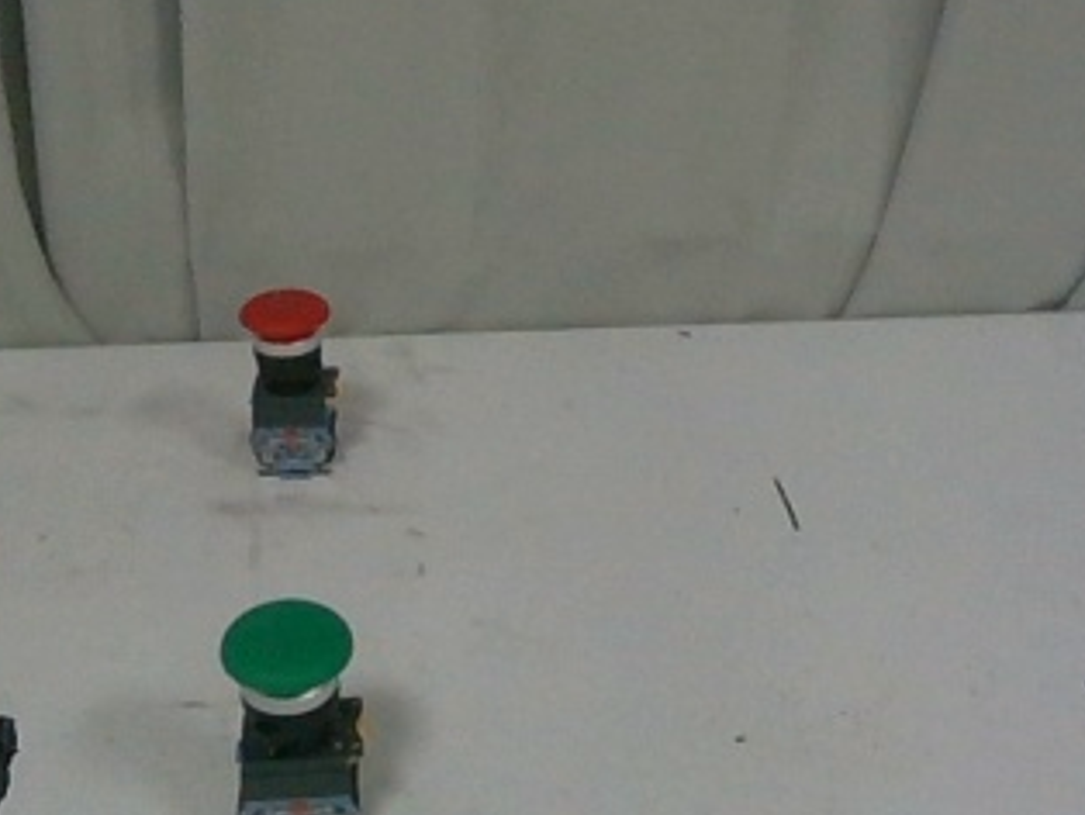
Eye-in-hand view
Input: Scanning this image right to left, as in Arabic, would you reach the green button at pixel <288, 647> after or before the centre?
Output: After
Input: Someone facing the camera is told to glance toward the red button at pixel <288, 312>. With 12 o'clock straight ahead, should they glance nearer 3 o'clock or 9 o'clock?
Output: 3 o'clock
